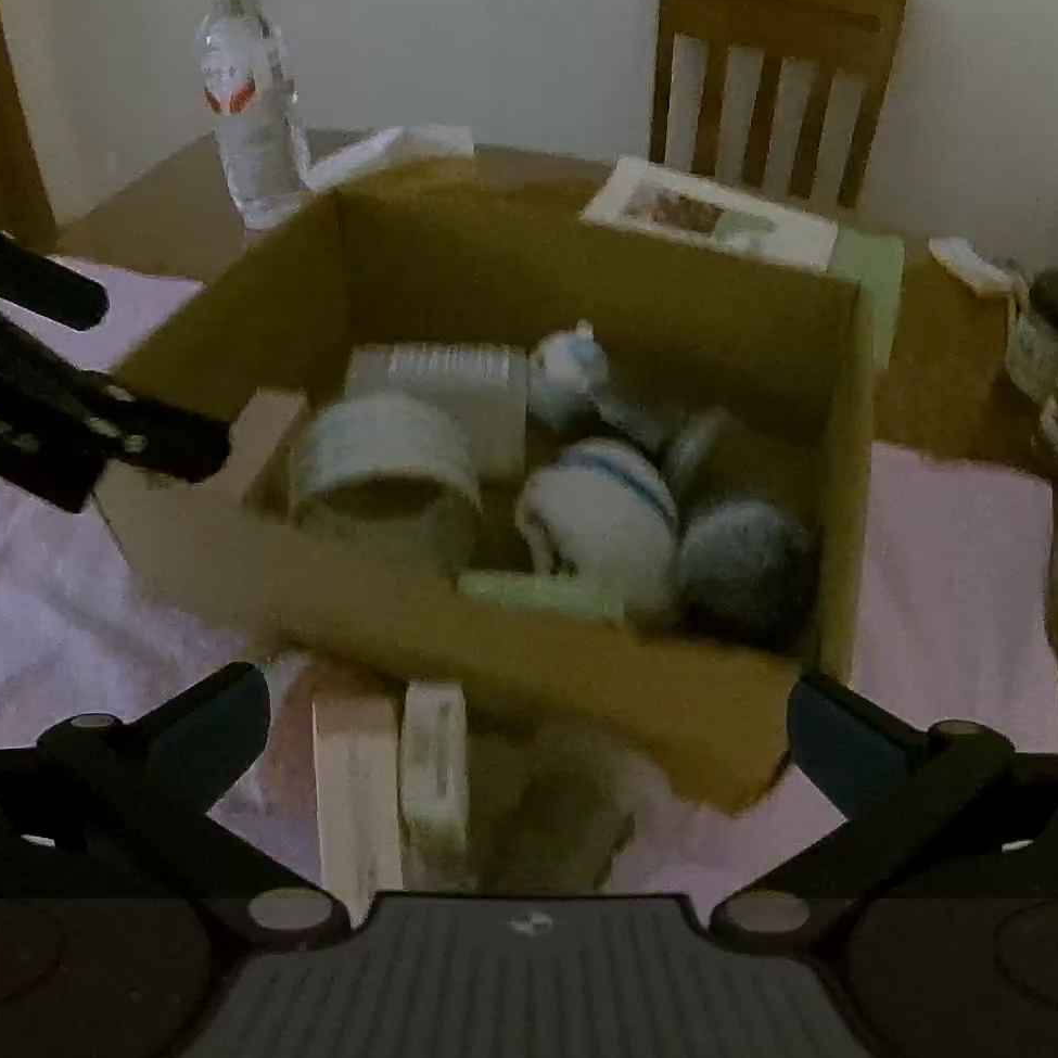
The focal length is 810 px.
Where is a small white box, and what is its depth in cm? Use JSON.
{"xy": [435, 765], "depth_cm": 23.1}
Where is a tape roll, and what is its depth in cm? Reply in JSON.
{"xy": [386, 472], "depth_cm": 29.5}
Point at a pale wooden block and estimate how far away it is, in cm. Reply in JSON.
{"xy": [354, 787], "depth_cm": 22.0}
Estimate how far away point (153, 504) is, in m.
0.272
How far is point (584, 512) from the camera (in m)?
0.329
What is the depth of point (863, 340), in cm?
31.3
